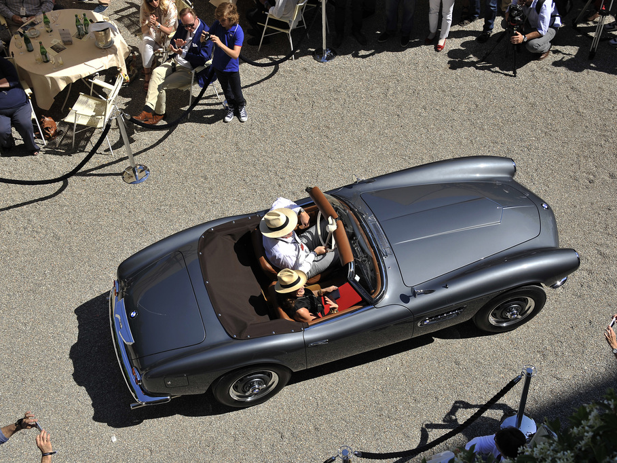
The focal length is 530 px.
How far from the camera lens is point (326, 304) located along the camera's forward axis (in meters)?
4.97

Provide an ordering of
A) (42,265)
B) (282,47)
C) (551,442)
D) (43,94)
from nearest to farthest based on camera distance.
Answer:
1. (551,442)
2. (42,265)
3. (43,94)
4. (282,47)

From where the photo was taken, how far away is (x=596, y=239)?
624 cm

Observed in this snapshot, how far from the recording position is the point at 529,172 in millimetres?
6993

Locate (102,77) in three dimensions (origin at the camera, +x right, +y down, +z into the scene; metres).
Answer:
(-3.26, -2.43, 8.46)

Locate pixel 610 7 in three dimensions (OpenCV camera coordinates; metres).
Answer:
(4.67, -3.46, 8.17)

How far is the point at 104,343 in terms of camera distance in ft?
18.6

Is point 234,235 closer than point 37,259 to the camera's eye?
Yes

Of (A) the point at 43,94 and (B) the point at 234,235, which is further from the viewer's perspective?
(A) the point at 43,94

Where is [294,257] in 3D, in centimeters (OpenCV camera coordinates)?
(-13, 25, 505)

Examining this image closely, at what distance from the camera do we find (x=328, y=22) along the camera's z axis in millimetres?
9480

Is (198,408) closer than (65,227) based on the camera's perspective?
Yes

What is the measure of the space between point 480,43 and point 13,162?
24.4ft

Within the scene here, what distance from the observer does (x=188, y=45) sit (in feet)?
25.0

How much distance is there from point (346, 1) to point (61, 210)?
18.8 ft

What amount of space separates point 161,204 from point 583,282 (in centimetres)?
514

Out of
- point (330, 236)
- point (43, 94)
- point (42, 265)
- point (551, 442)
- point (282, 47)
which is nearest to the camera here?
point (551, 442)

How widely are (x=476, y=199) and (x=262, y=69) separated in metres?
4.63

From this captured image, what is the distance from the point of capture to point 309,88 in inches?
325

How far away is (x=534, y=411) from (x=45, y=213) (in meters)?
6.09

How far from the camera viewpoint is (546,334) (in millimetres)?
5503

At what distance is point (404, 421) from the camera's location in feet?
16.3

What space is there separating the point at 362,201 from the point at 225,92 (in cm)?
317
